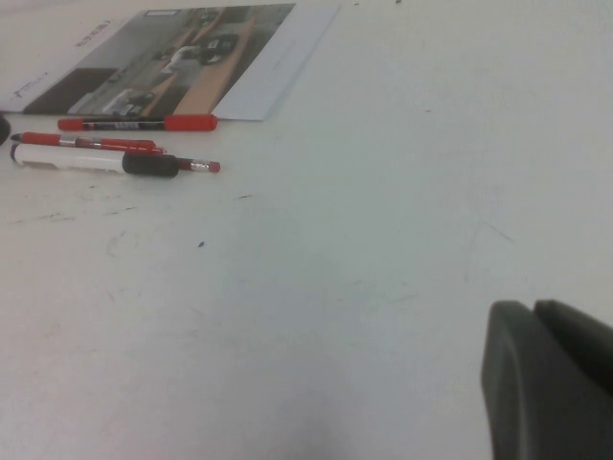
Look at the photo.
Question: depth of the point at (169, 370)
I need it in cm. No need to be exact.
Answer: 29

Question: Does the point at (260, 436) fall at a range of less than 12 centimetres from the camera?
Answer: No

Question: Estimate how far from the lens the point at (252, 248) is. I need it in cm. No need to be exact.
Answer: 34

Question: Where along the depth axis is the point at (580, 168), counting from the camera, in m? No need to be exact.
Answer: 0.34

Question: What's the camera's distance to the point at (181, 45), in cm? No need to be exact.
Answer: 58

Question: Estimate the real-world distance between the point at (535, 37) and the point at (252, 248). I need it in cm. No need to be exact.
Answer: 30

